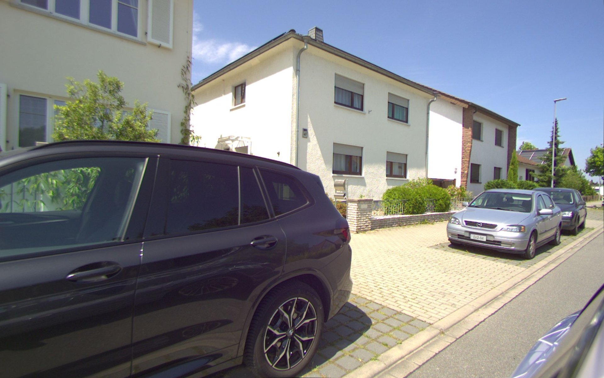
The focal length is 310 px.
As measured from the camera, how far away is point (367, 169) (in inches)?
560

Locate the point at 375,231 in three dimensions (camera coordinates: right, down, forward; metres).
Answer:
(2.30, 1.31, 9.29)

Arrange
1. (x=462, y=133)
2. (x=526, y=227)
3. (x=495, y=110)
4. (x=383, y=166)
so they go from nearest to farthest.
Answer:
(x=526, y=227)
(x=383, y=166)
(x=462, y=133)
(x=495, y=110)

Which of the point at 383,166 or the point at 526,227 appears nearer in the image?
the point at 526,227

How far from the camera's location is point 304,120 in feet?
38.7

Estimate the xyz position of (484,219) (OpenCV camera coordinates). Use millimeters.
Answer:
(4080, 716, 6817)

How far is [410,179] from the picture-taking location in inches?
650

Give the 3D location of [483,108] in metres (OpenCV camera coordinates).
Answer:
(12.50, -4.97, 21.03)

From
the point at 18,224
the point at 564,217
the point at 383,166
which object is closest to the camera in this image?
the point at 18,224

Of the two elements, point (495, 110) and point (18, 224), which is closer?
point (18, 224)

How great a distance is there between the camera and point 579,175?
3206 centimetres

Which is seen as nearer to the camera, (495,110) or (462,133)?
(462,133)

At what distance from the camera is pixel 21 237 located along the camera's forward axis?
2.62 meters

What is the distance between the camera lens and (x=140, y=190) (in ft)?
5.95

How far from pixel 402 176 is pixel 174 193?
15.5m

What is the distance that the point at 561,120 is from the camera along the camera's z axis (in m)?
24.4

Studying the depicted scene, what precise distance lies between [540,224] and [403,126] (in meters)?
9.96

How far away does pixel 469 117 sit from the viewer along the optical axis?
20271 mm

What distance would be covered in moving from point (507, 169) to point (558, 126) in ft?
14.9

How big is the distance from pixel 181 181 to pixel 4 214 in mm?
1723

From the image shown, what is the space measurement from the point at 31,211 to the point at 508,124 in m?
31.1

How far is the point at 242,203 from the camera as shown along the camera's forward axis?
2.28 m

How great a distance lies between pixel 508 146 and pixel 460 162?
8.90m
